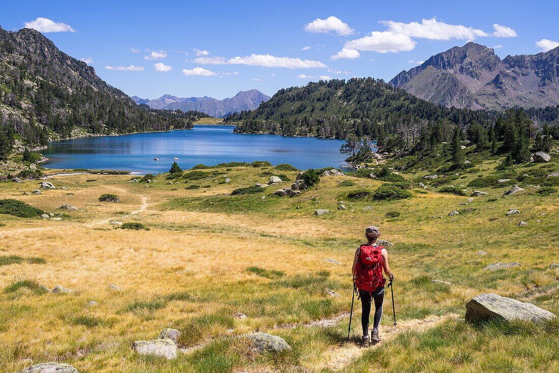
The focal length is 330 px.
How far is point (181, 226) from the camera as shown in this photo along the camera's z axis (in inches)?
1516

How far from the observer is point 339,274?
18.1 meters

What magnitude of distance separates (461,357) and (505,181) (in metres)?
56.9

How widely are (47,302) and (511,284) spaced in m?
18.3

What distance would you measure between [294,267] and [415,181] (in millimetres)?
68728

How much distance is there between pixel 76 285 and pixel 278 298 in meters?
9.24

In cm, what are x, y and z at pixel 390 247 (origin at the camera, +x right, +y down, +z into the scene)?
(888, 488, 2628)

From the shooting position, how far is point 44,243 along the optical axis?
22781 millimetres

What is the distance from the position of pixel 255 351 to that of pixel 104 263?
14.7 meters

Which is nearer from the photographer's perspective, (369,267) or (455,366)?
(455,366)

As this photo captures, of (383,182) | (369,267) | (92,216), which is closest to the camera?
(369,267)

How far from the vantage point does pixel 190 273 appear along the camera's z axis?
17594mm

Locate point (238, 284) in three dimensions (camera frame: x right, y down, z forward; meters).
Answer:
(-2.01, 4.73, 15.93)

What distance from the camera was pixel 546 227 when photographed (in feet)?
78.8

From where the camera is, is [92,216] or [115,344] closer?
[115,344]

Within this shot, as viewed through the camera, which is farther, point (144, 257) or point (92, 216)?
point (92, 216)

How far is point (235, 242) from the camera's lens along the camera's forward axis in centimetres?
2764

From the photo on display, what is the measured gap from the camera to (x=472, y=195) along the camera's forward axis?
4641 cm

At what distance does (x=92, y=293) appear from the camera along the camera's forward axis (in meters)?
13.6

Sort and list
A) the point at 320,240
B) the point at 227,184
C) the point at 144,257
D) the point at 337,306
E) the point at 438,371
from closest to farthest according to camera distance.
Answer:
the point at 438,371 → the point at 337,306 → the point at 144,257 → the point at 320,240 → the point at 227,184

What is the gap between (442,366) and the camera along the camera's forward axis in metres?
6.61

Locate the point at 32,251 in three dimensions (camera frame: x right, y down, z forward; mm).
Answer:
(-15483, 4042, 20578)

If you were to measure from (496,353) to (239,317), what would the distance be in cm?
740
